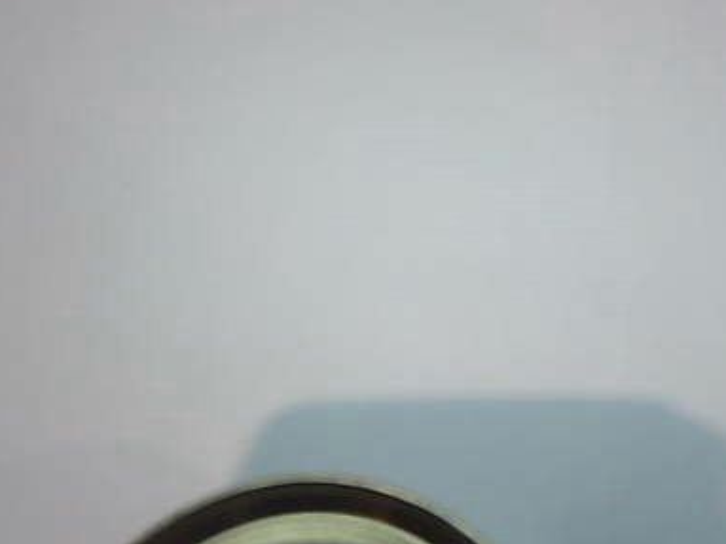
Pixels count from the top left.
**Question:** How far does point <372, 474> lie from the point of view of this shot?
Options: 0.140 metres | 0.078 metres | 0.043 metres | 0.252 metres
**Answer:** 0.140 metres

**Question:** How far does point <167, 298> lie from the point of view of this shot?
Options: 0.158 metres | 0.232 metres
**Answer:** 0.158 metres

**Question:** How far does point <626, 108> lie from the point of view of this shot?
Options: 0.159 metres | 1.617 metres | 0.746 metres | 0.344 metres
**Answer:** 0.159 metres

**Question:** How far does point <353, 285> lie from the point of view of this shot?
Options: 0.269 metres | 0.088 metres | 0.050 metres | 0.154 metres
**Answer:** 0.154 metres

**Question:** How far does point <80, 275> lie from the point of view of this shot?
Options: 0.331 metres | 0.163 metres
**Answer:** 0.163 metres

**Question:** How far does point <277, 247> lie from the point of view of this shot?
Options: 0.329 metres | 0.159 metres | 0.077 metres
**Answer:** 0.159 metres

